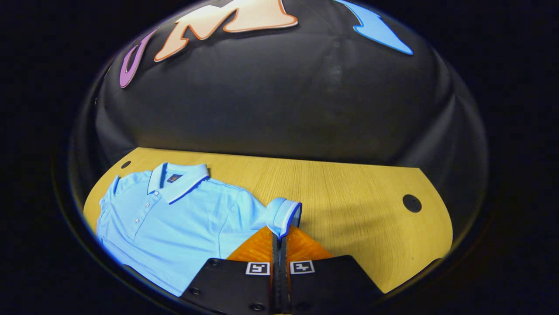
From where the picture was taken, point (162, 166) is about 268 mm away.
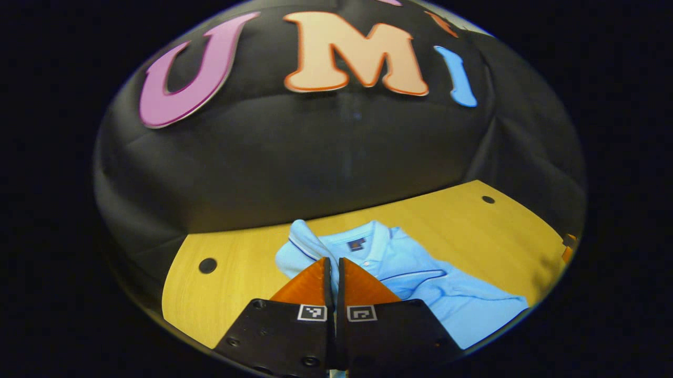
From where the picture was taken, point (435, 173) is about 441 mm away.
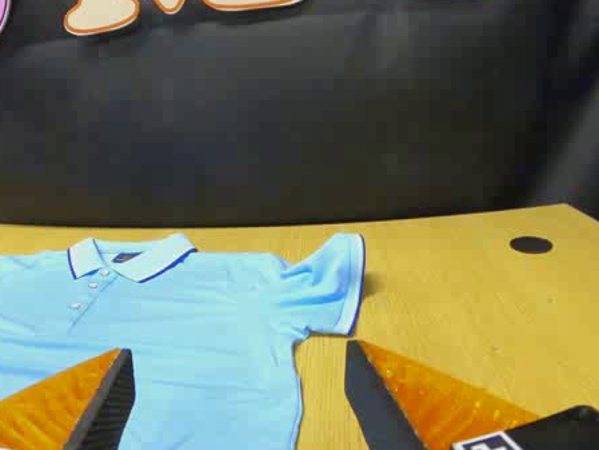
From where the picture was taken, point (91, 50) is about 516 mm away.
